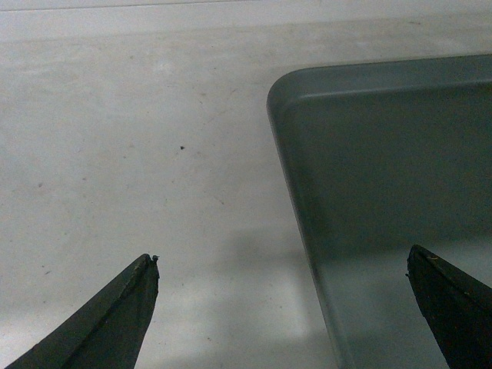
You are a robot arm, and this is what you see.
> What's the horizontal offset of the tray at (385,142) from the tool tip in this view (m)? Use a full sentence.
Relative to the jaws, the side-to-side position of the tray at (385,142) is 0.074 metres right.
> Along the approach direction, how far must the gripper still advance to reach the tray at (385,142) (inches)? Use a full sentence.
Ignoring sideways offset, the tray at (385,142) is ahead of the fingertips along the gripper's axis by 3.9 inches.
